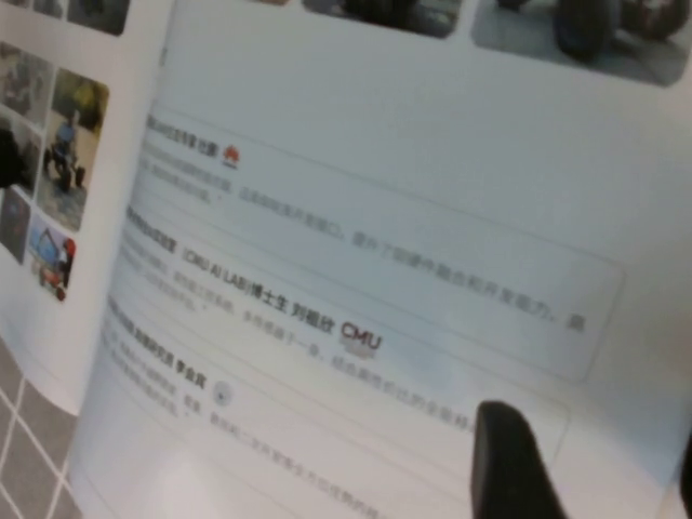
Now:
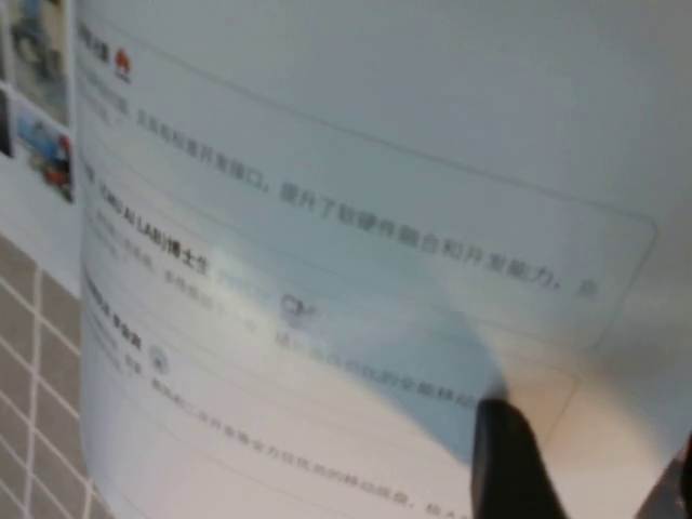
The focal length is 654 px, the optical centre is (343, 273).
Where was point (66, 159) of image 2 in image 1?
[66, 260]
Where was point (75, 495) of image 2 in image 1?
out of view
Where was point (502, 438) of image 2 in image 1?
on the gripper
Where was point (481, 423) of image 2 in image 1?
on the gripper
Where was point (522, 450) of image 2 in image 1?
on the gripper
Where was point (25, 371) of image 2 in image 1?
out of view
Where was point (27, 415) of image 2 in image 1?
out of view
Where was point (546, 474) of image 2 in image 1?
on the gripper
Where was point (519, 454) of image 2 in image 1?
on the gripper
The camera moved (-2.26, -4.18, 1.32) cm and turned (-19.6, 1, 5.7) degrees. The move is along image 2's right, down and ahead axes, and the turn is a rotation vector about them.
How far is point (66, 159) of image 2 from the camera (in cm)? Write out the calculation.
Match in image 1: (66, 260)
Lens distortion: small
With the camera's turn undone = (66, 260) rotated by (19.6, -1, -5.7) degrees = (23, 56)
Disparity in y = 56 - 159 = -103 px
Pixels from centre = 56 - 273 = -217 px
Depth = (focal length × move down - pixels from centre × move ahead) / disparity = (654 × (-4.18) - (-217) × 1.32) / (-103) = (-2733.72 - (-286.44)) / (-103) = -2447.28 / (-103) = 23.8 cm
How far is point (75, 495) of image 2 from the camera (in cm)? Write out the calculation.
Match in image 1: out of view, so can't triangulate
Depth ≈ 36.3 cm
